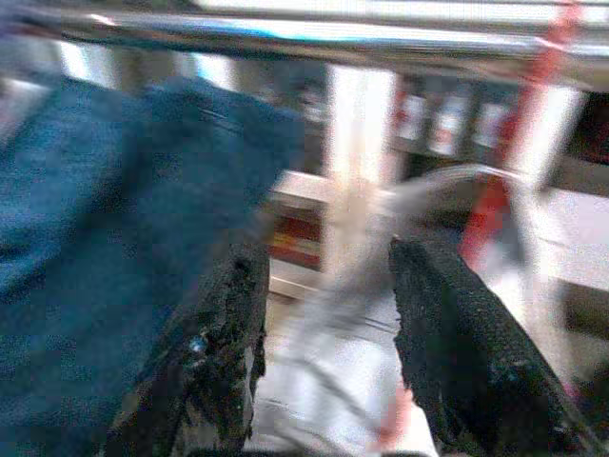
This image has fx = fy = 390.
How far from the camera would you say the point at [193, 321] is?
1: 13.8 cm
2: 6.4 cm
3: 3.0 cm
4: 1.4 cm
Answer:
2
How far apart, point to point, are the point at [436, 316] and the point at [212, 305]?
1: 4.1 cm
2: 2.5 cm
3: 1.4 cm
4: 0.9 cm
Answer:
1
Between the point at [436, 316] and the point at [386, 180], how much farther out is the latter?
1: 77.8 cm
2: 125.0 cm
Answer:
1
